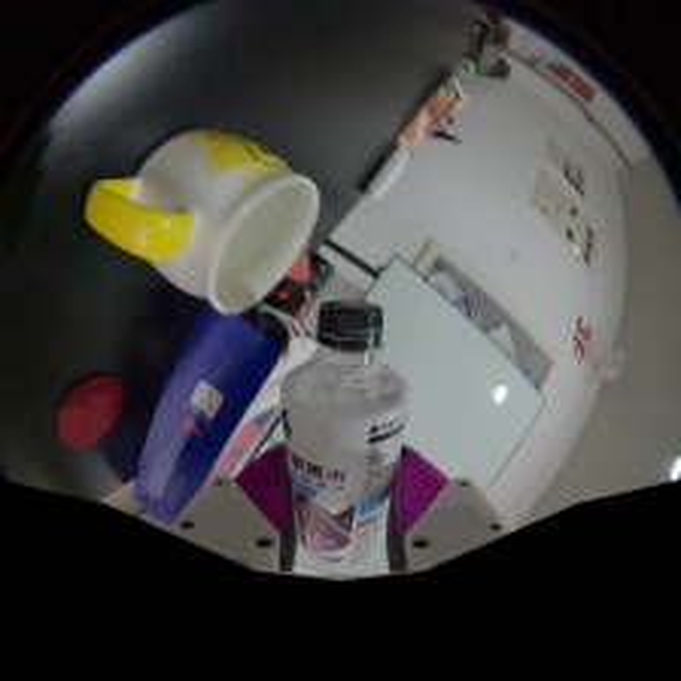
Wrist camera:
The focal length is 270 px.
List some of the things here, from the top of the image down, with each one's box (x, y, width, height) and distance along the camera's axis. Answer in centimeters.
- white and yellow mug: [85, 131, 234, 182], 8.4 cm
- blue box: [134, 307, 146, 219], 26.8 cm

